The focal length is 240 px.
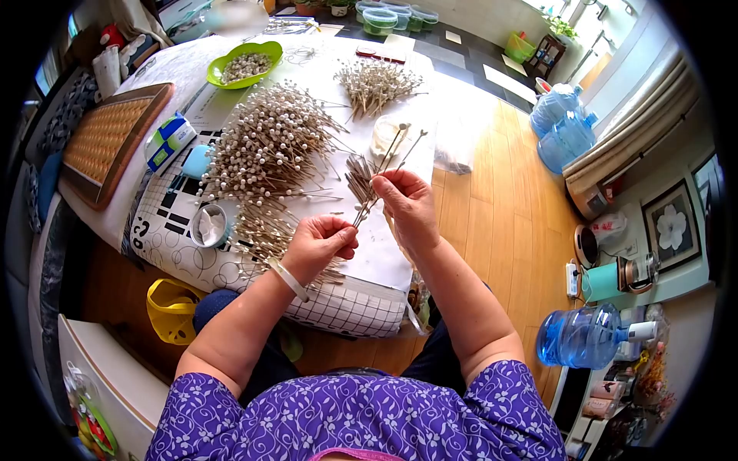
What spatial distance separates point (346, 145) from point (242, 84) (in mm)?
368

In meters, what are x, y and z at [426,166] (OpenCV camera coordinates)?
(0.140, -0.138, 0.507)

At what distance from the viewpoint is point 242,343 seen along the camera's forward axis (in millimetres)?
250

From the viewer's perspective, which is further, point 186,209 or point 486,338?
point 186,209

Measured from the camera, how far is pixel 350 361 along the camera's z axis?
2.322 ft

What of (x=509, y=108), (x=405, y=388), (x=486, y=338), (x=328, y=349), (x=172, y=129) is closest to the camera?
(x=405, y=388)

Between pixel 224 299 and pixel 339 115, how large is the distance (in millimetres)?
453

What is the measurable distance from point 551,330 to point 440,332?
0.761 meters

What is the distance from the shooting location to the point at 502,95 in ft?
4.252

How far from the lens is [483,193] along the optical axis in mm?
966

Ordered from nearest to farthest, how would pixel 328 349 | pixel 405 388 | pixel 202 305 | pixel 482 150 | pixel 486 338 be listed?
1. pixel 405 388
2. pixel 486 338
3. pixel 202 305
4. pixel 328 349
5. pixel 482 150

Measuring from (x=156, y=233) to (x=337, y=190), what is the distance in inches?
17.01

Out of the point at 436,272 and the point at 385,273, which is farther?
the point at 385,273

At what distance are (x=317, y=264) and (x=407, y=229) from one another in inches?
4.84

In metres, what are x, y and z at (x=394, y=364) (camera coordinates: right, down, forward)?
(0.102, 0.475, 0.711)

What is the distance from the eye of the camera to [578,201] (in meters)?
0.949

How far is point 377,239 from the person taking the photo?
1.407 feet

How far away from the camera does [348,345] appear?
716mm

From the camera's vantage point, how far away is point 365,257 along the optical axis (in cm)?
41.4

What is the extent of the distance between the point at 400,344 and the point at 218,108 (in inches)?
36.44

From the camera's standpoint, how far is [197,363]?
209 millimetres

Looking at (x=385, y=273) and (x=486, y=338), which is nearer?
(x=486, y=338)

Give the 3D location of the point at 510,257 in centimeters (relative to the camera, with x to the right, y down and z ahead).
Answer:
(62.9, 13.2, 87.5)
